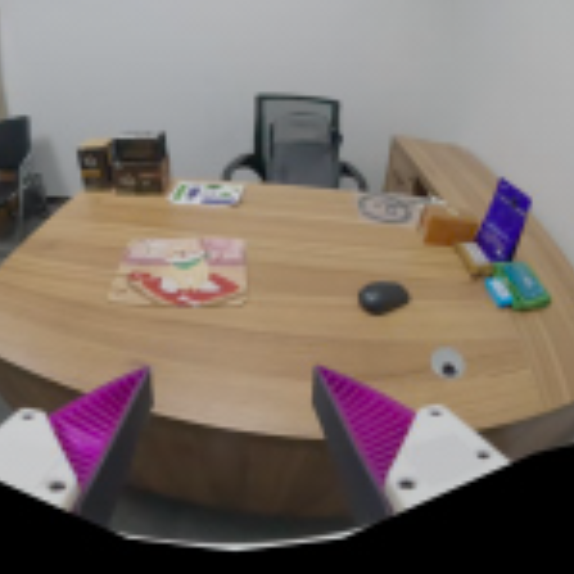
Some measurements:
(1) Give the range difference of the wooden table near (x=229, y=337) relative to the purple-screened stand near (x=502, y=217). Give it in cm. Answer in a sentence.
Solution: I'd say -16.9 centimetres.
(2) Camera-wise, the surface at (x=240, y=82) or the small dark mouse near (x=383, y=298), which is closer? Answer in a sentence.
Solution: That's the small dark mouse near (x=383, y=298).
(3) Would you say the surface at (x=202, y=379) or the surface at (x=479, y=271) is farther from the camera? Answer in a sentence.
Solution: The farther one is the surface at (x=479, y=271).
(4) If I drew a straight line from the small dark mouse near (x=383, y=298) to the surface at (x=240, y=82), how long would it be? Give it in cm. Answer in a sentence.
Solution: I'd say 168.9 centimetres.
